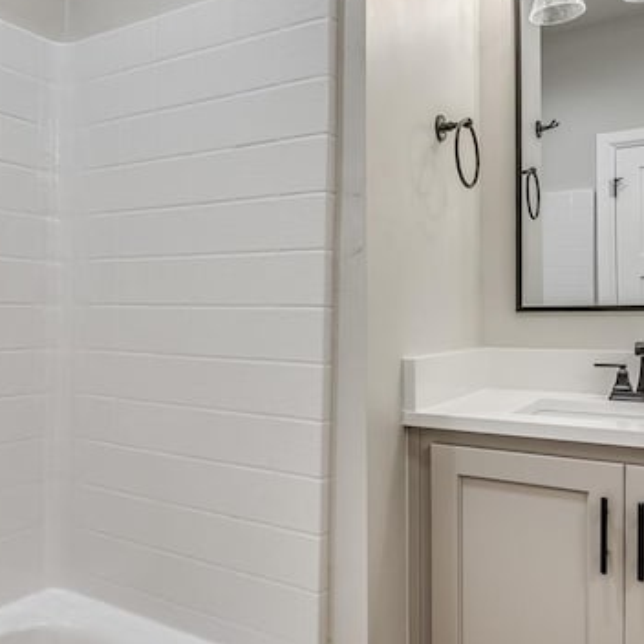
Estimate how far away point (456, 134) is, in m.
1.78
